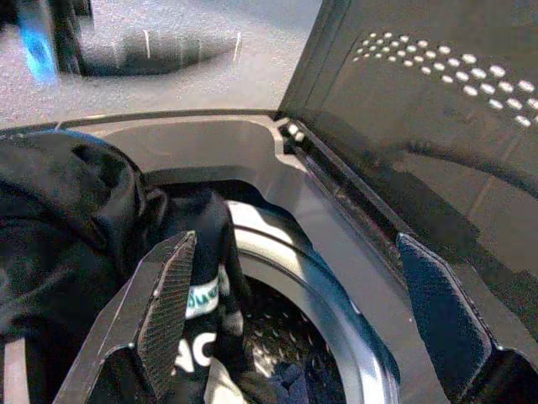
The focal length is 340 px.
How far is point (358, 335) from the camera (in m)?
0.450
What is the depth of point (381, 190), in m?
0.351
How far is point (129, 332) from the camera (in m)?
0.070
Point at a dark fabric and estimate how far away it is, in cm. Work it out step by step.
Pixel: (452, 332)
Opposite edges: (415, 240), (473, 380)
Apparent size = sqrt((473 - 415)^2 + (380 - 240)^2) = 152 px
Physical size: about 3.9 cm
Distance from the camera = focal length * physical size / apparent size = 340 * 3.9 / 152 = 8.7 cm
